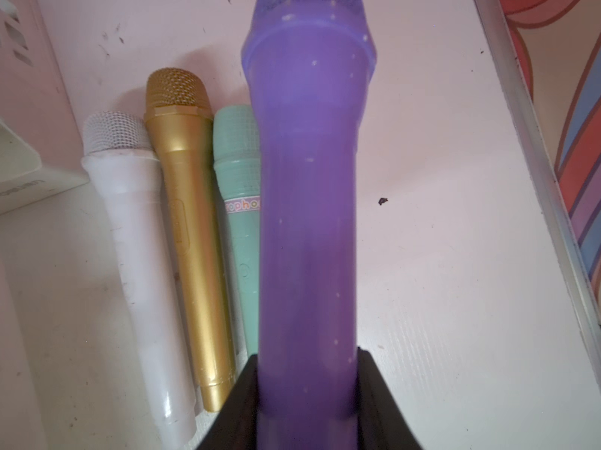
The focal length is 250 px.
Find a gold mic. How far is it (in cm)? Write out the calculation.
Position in the image: (186, 233)
Edge pixels: (174, 68), (205, 410)
Size in the image = √((205 - 174)² + (410 - 68)²) = 343 px
Physical size ≈ 23.4 cm
Depth = focal length · physical size / size in the image = 250 · 23.4 / 343 = 17.1 cm
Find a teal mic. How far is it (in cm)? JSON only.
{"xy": [239, 218], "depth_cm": 17.9}
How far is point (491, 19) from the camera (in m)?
0.232
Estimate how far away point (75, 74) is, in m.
0.211
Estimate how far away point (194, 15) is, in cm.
21.7
